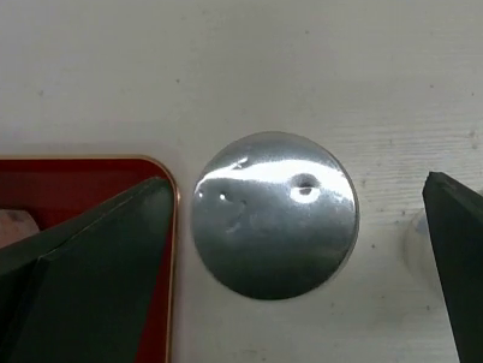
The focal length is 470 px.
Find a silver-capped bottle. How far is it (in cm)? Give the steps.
Location: (274, 215)
Edges: (191, 216), (358, 216)
Span in pixels = 358 - 191 = 167 px
Real span ≈ 5.6 cm
Distance = focal length * real span / span in pixels = 470 * 5.6 / 167 = 15.8 cm
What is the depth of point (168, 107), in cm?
32.6
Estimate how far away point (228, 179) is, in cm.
16.1
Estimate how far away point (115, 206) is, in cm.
11.7
